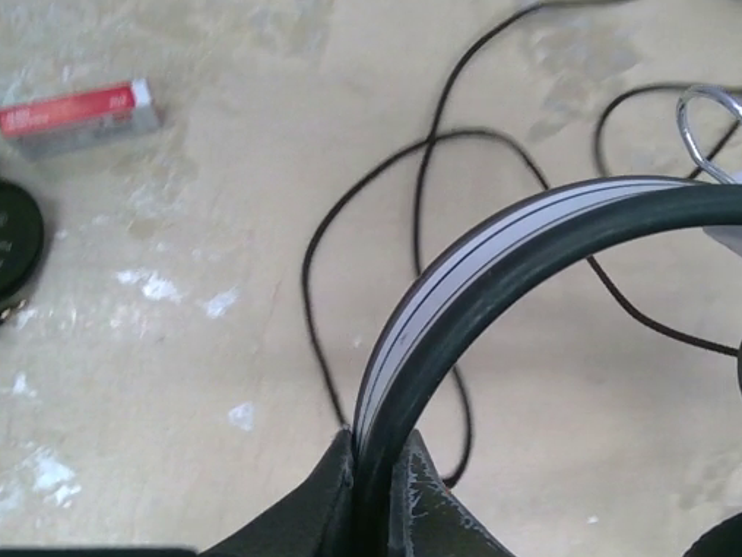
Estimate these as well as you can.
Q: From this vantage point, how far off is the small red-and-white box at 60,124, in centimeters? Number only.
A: 32.5
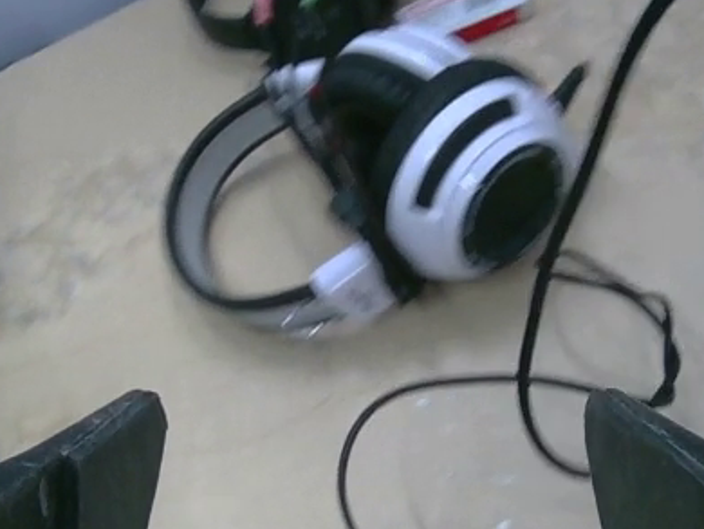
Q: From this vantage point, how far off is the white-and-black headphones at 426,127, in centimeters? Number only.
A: 33.3
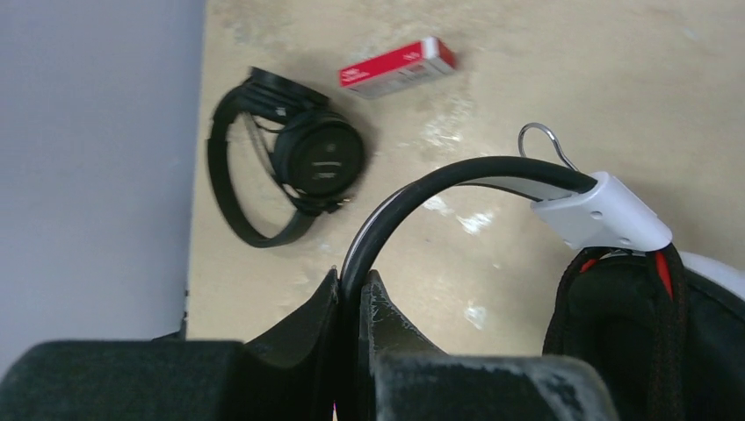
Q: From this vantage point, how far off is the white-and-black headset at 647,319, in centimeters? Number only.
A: 14.3
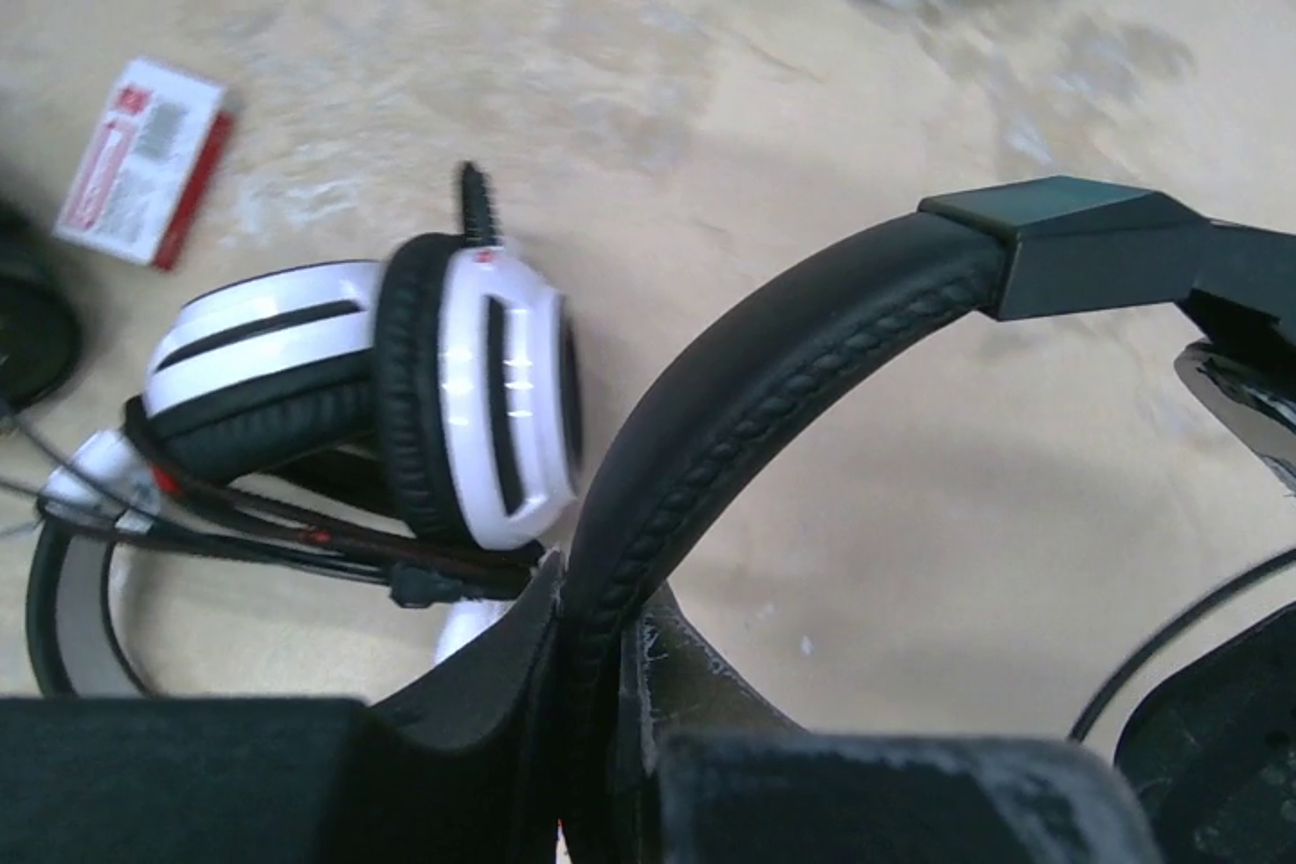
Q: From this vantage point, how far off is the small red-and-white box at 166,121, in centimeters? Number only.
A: 29.4
